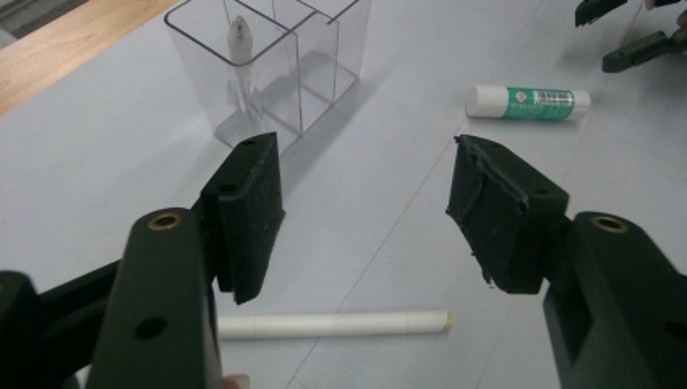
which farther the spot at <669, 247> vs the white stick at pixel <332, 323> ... the spot at <669, 247>
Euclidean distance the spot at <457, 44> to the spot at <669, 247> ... 24 cm
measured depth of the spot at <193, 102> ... 29 cm
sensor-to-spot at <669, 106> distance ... 32 cm
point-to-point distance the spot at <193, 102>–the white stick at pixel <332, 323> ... 21 cm
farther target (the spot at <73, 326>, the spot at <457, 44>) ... the spot at <457, 44>
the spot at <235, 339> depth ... 21 cm
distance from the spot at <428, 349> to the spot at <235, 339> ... 12 cm
